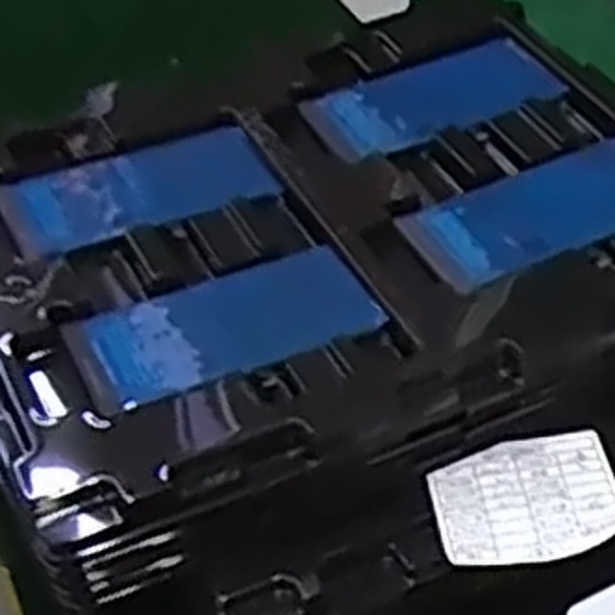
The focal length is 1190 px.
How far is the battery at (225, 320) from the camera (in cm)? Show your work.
Edge pixels: (81, 372), (361, 285)
Actual size ≈ 9.9 cm
Size in the image = √((361 - 81)² + (372 - 285)²) = 293 px
Depth = focal length · actual size / size in the image = 1190 · 9.9 / 293 = 40.2 cm
